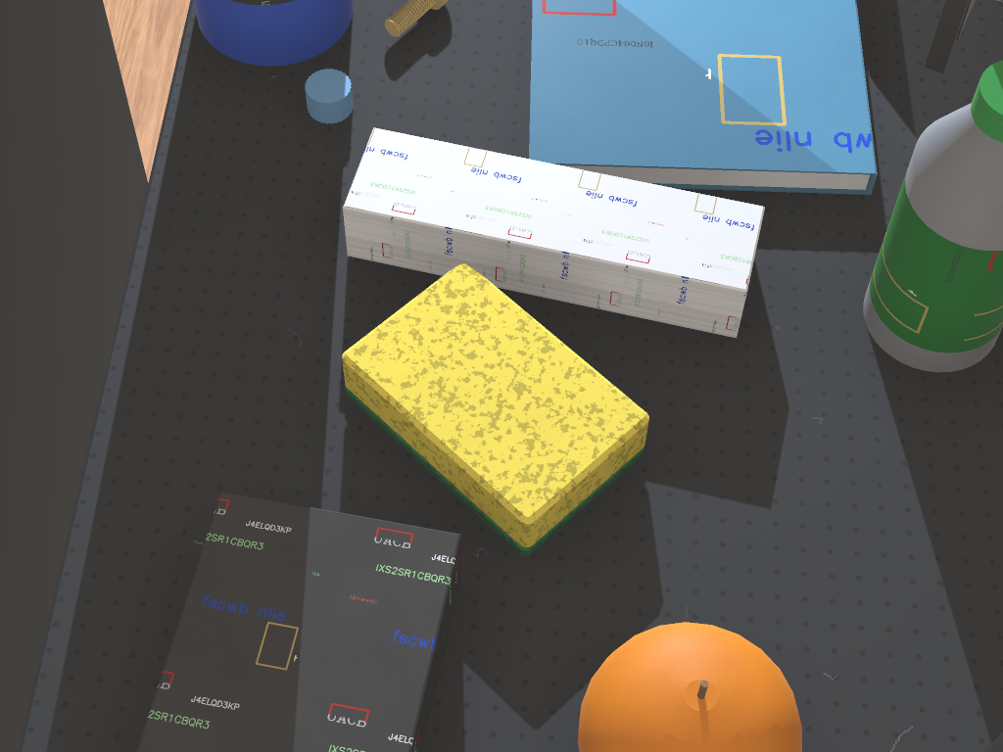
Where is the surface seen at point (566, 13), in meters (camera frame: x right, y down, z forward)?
(0.031, -0.173, 0.811)

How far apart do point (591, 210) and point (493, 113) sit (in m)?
0.10

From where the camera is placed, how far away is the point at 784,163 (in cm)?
76.3

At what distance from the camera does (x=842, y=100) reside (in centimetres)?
78.3

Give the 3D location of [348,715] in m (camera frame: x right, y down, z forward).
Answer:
(-0.053, 0.118, 0.594)

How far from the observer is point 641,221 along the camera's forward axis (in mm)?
718

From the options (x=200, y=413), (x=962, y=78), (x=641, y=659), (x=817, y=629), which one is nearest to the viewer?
(x=641, y=659)

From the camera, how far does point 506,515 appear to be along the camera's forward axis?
2.150 feet

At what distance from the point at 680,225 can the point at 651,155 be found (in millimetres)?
59

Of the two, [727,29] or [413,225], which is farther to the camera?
[727,29]

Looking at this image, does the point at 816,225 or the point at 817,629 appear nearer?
the point at 817,629

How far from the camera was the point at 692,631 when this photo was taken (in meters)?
0.59

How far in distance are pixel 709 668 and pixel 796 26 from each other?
0.36 metres

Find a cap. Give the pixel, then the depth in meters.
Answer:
(329, 96), 0.781 meters

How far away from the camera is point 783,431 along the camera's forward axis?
27.72 inches

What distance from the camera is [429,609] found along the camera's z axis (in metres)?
0.62

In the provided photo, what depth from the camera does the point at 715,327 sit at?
725mm

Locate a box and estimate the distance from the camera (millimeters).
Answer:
[553, 231], 714 millimeters

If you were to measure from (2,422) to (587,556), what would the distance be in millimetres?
639
